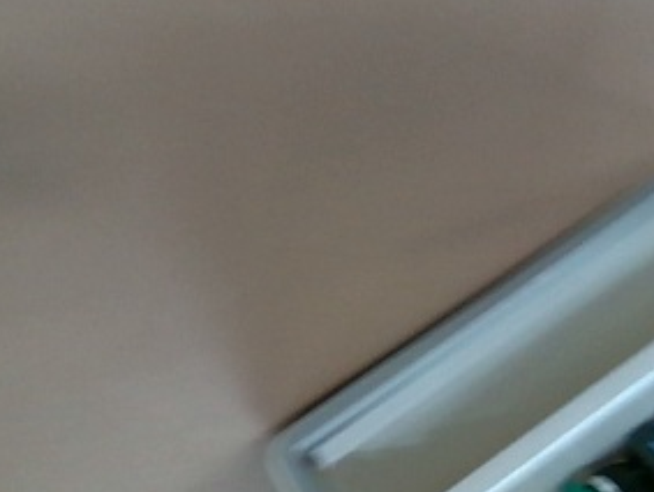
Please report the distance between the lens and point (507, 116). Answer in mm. 396 mm
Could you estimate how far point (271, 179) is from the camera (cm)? 35.6 cm
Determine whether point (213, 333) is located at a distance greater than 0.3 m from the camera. yes
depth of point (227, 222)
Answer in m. 0.359 m
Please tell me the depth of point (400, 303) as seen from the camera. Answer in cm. 43.7 cm
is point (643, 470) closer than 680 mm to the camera yes
